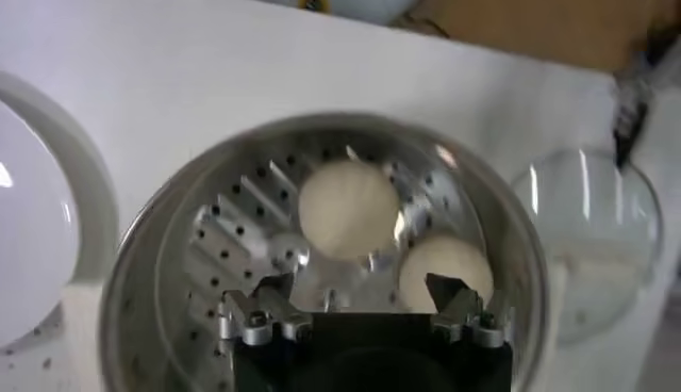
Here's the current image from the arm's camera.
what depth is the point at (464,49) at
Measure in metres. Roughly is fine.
0.42

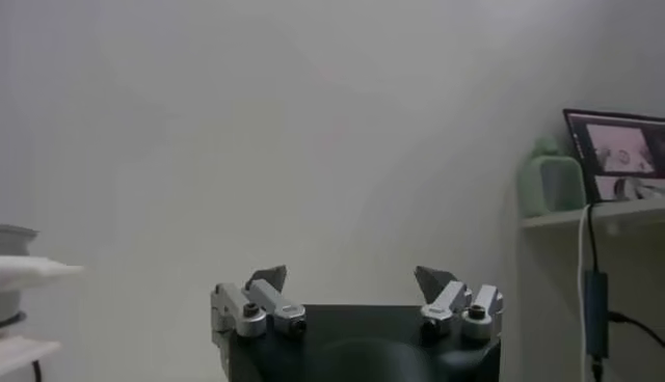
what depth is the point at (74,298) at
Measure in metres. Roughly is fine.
0.54

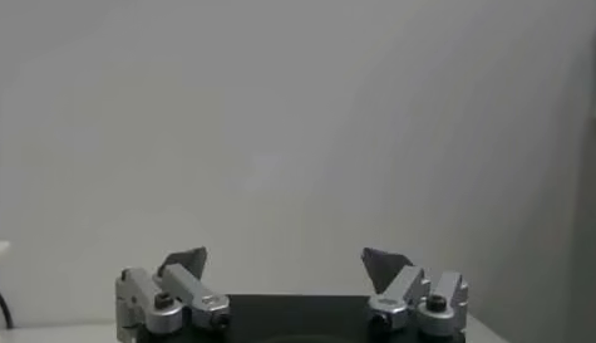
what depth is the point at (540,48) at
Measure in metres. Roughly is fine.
0.62

